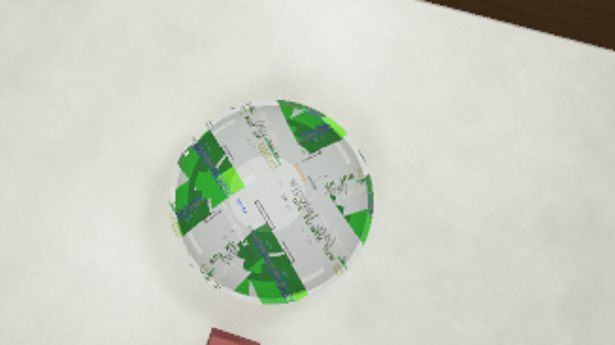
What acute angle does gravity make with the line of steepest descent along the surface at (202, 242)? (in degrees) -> 35
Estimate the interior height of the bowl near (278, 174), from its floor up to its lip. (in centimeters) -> 5
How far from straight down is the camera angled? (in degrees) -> 9
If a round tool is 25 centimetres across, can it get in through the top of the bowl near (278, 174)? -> no
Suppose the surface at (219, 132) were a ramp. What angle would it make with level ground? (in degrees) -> 56
